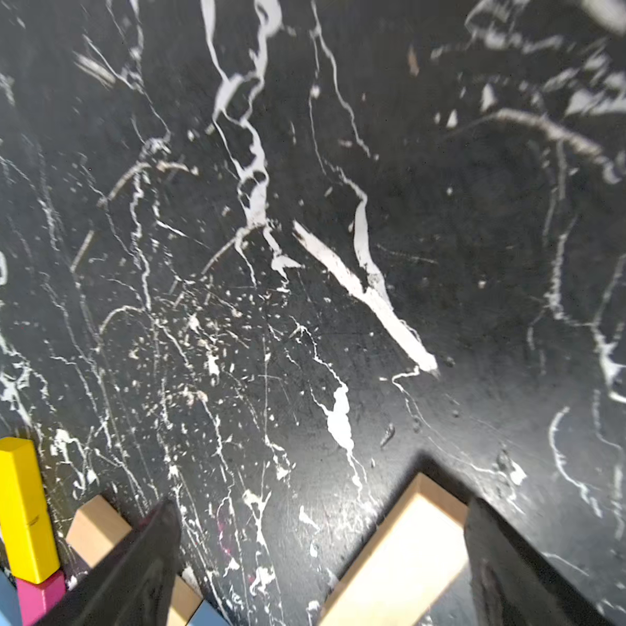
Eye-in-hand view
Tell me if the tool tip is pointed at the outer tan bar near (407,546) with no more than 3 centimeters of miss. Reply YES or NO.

NO

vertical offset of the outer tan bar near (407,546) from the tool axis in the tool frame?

down: 5.5 centimeters

